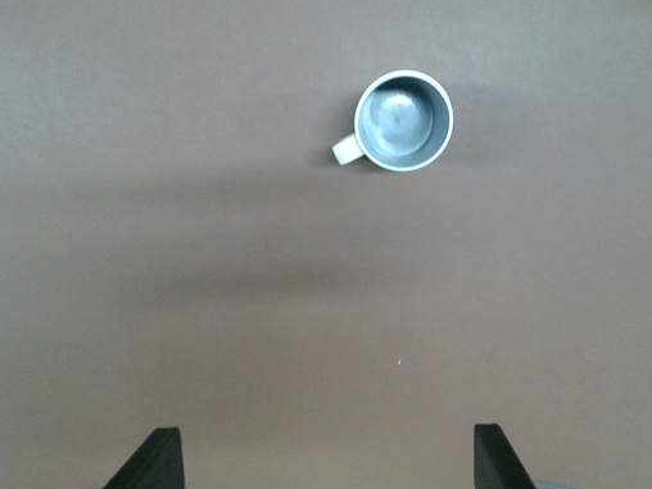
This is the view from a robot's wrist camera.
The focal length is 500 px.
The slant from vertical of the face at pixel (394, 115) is 89 degrees.
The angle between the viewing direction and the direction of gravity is 17 degrees.
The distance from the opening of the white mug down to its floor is 3 inches.
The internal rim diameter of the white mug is 3 inches.
